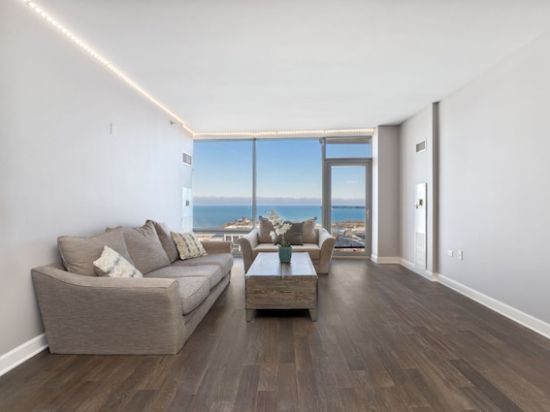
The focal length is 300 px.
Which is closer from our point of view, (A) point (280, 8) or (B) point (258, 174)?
(A) point (280, 8)

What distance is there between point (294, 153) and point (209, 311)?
4.86 metres

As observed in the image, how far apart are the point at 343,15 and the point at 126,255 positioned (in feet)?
9.84

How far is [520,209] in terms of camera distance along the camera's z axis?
2.90m

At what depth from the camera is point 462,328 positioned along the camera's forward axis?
9.02 feet

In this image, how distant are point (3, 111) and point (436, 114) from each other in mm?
5084

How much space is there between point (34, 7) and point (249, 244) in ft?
12.1

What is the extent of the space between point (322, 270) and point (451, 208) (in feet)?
7.29

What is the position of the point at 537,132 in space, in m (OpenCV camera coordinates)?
(2.50, -0.70, 2.70)

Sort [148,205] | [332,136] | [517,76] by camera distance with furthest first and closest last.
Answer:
[332,136], [148,205], [517,76]

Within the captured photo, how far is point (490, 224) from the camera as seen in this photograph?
3.34 m

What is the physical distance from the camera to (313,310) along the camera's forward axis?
3.01m

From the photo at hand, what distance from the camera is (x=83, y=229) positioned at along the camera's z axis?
9.84 feet

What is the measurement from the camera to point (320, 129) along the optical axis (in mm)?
6119

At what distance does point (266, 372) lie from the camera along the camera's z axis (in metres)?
2.07

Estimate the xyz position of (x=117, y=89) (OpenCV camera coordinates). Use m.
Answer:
(-1.86, -1.38, 3.61)

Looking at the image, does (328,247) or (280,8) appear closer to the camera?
(280,8)

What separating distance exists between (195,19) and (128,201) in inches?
91.5

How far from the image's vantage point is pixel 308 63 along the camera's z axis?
3.28 m

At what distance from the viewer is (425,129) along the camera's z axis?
4.77 metres

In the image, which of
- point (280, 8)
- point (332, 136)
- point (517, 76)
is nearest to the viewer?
point (280, 8)

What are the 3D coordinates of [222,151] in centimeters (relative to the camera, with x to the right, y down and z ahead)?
(-128, -134, 738)

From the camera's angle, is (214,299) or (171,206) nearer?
(214,299)
